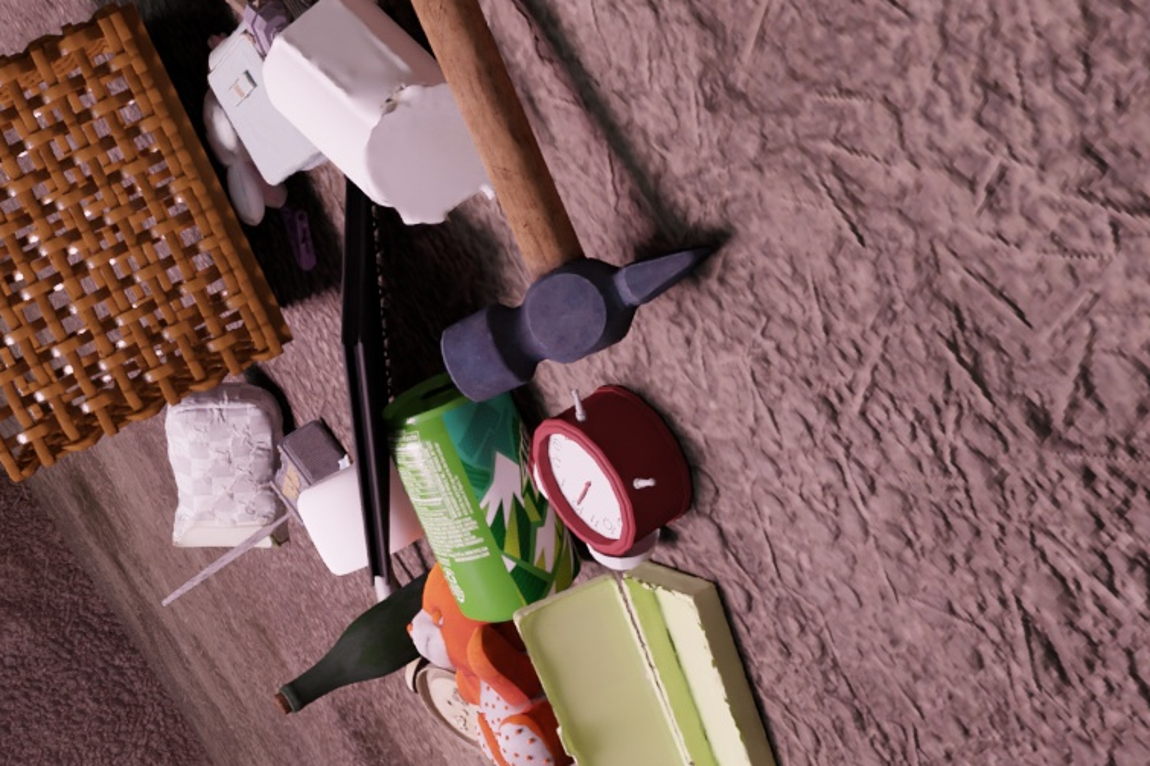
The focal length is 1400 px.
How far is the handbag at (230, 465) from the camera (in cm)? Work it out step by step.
Edges: (223, 382), (222, 547)
True span ≈ 15.4 cm
Span in the image = √((223 − 222)² + (547 − 382)²) = 165 px
Distance = focal length × true span ÷ span in the image = 1400 × 15.4 ÷ 165 = 130.7 cm
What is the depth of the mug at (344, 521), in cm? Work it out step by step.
Edges: (310, 541), (406, 493)
True span ≈ 8.1 cm
Span in the image = √((406 − 310)² + (541 − 493)²) = 107 px
Distance = focal length × true span ÷ span in the image = 1400 × 8.1 ÷ 107 = 106.0 cm
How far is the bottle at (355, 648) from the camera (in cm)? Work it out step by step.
Edges: (275, 700), (422, 598)
True span ≈ 13.9 cm
Span in the image = √((422 − 275)² + (700 − 598)²) = 179 px
Distance = focal length × true span ÷ span in the image = 1400 × 13.9 ÷ 179 = 108.7 cm
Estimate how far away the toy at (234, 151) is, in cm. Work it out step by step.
Edges: (205, 96), (284, 205)
True span ≈ 9.3 cm
Span in the image = √((284 − 205)² + (205 − 96)²) = 135 px
Distance = focal length × true span ÷ span in the image = 1400 × 9.3 ÷ 135 = 96.4 cm
